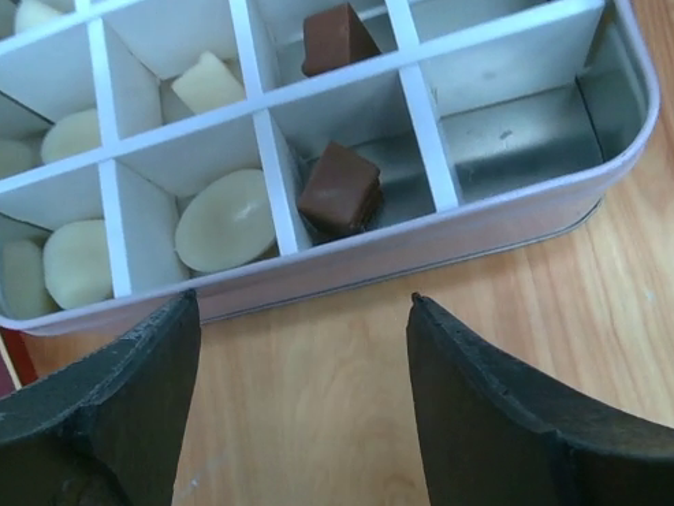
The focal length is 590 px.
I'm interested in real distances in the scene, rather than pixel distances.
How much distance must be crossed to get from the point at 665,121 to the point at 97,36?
0.172m

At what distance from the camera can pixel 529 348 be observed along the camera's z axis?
17.9 cm

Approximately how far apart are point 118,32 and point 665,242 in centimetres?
17.5

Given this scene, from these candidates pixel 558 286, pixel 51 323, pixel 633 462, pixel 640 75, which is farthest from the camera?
pixel 558 286

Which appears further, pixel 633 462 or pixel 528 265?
pixel 528 265

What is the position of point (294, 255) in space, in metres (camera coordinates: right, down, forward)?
(-0.010, 0.000, 0.142)

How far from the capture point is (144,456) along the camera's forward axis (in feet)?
0.314

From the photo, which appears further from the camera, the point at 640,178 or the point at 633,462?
the point at 640,178

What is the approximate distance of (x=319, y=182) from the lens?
0.160m

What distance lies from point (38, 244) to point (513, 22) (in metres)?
0.156

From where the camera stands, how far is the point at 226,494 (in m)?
0.191

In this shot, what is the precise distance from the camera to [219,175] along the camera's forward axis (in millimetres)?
179

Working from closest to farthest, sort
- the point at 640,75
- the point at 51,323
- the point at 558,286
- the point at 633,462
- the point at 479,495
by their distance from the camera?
the point at 633,462
the point at 479,495
the point at 640,75
the point at 51,323
the point at 558,286

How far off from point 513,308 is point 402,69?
0.081 meters

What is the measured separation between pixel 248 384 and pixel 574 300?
4.16 inches

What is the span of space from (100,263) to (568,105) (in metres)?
0.151

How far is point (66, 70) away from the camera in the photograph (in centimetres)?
18.5

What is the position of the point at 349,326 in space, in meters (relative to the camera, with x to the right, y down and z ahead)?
(0.004, 0.023, 0.192)

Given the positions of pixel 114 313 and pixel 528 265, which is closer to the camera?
pixel 114 313

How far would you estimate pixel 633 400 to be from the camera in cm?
17.1

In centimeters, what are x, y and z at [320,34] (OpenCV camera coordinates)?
(-0.5, -6.2, 16.6)

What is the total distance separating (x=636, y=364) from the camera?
0.567ft

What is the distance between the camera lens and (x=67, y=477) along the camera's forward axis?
0.211 feet
